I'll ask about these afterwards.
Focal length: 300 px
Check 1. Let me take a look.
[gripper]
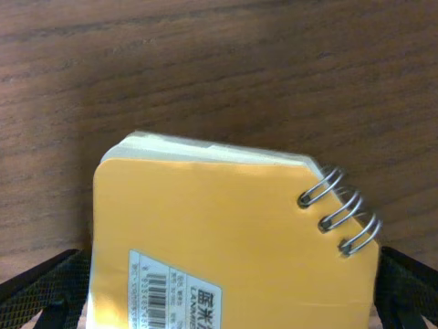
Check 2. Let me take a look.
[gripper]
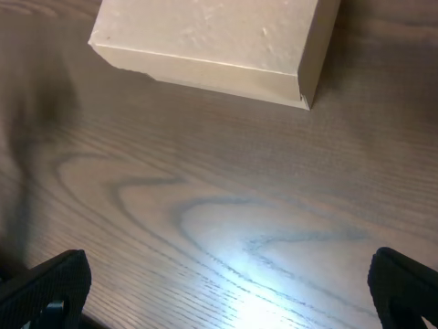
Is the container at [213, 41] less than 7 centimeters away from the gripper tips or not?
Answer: No
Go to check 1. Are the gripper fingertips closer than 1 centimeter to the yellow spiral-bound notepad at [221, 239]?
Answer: No
